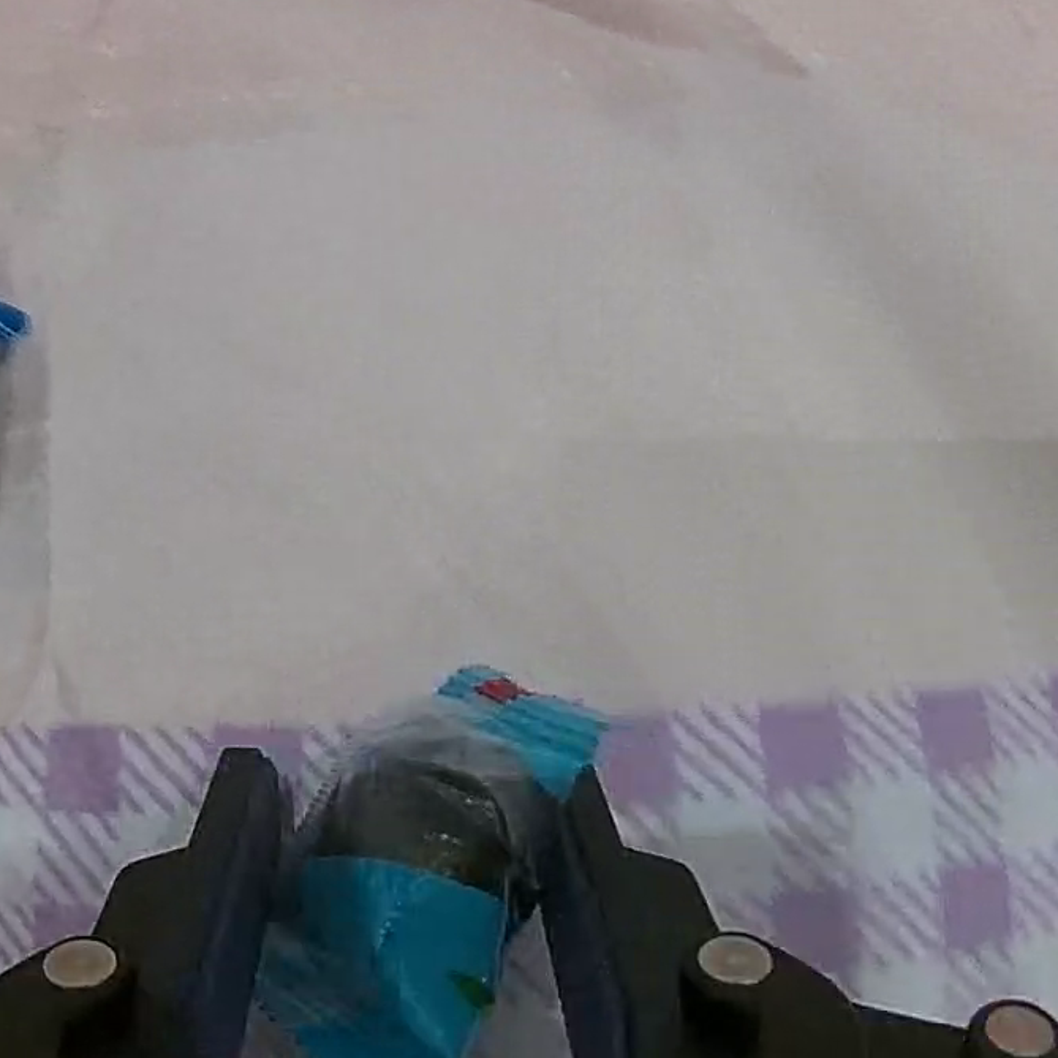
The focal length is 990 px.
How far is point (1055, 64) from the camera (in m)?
0.166
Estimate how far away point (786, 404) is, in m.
0.141
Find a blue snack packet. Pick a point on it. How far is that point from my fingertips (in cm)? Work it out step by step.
Where the fingertips would meet: at (421, 809), depth ≈ 12.9 cm
Blue snack packet: at (410, 872), depth ≈ 9.2 cm
Forward = object depth - fingertip depth = 9.2 - 12.9 = -3.7 cm
Right of the fingertips ≈ -0.1 cm
Down from the fingertips ≈ -0.4 cm
Total distance = sqrt(forward^2 + right^2 + down^2) = sqrt((-3.7)^2 + (-0.1)^2 + (-0.4)^2) = 3.7 cm
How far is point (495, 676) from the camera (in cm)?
12.5
